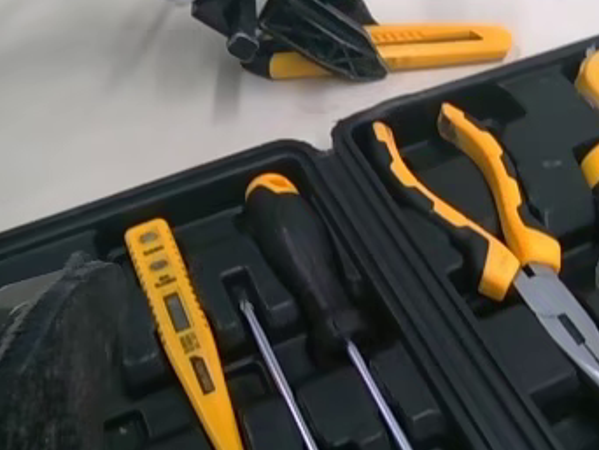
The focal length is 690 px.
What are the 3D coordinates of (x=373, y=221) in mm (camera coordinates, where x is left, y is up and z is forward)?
(-30, 1, 274)

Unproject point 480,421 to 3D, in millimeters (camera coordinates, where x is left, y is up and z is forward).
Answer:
(-59, -64, 222)

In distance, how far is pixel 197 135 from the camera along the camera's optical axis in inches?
13.51

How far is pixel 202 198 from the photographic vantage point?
0.962 ft

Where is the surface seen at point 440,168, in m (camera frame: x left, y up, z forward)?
(-0.061, 0.024, 0.297)

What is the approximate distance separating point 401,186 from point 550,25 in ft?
0.592

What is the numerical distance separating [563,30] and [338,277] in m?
0.227

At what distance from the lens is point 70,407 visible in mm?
77

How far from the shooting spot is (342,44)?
0.342 metres

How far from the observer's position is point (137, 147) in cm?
33.9

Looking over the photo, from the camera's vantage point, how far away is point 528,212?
0.898 feet

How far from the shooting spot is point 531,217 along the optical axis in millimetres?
272

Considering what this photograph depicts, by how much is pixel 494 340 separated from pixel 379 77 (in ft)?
0.557

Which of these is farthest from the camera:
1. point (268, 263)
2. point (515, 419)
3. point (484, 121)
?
point (484, 121)

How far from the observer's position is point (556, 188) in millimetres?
285

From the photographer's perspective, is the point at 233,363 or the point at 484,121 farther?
the point at 484,121

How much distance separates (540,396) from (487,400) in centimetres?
2.0

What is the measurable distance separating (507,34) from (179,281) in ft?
0.775

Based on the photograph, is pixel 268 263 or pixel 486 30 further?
pixel 486 30

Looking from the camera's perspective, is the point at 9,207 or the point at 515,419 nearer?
the point at 515,419

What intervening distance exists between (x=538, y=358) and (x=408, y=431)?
0.054 meters

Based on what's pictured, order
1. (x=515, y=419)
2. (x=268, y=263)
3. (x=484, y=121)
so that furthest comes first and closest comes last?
(x=484, y=121), (x=268, y=263), (x=515, y=419)

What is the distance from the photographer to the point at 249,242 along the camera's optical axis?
0.917 feet
